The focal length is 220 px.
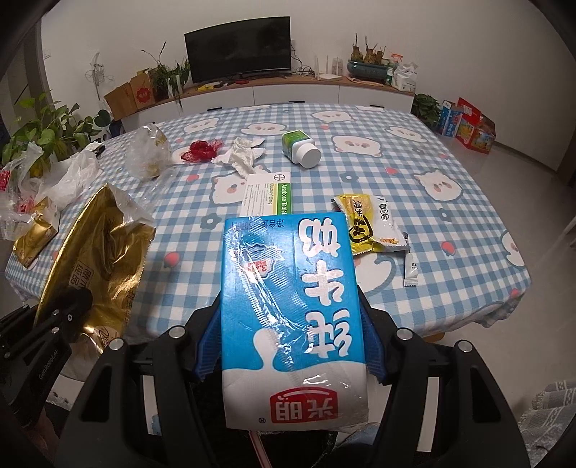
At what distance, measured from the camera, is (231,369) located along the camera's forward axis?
3.06 inches

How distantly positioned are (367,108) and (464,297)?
57.7 centimetres

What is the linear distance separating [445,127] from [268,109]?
1.816m

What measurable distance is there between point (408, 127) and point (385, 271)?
0.462 metres

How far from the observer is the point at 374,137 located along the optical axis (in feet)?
1.407

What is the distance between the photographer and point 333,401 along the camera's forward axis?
2.82 inches

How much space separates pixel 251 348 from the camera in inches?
3.28

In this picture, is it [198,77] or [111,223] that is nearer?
[111,223]

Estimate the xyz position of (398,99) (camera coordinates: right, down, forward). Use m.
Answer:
(0.751, -0.970, 1.245)

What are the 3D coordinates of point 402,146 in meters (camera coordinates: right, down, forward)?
(0.235, -0.190, 0.411)

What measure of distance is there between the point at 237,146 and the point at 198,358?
1.130ft

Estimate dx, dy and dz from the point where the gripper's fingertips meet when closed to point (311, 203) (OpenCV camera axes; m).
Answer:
(0.023, -0.079, 0.170)

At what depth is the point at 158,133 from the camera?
0.943ft

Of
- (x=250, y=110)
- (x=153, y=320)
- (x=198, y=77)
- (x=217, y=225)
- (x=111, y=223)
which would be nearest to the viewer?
(x=111, y=223)

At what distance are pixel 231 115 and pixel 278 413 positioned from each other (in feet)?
2.049

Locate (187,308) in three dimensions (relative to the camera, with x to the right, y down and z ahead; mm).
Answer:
(-113, 78, 206)

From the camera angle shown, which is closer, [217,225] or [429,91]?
[217,225]

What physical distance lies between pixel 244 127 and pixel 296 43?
50.28 inches

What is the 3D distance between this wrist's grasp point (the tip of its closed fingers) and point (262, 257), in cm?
4.0

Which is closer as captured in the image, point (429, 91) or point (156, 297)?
point (156, 297)

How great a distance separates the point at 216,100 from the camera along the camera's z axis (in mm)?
1258

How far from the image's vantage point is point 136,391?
4.9 cm

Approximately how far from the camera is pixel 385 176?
339 mm

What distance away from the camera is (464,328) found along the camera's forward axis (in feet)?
1.886

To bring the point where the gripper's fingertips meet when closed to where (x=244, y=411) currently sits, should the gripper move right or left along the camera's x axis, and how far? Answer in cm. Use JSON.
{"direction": "left", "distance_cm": 2.1}

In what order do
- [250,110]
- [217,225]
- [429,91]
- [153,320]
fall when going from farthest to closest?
1. [429,91]
2. [250,110]
3. [217,225]
4. [153,320]

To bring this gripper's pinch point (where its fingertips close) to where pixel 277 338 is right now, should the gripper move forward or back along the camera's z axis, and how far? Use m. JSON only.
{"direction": "back", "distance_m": 0.043}
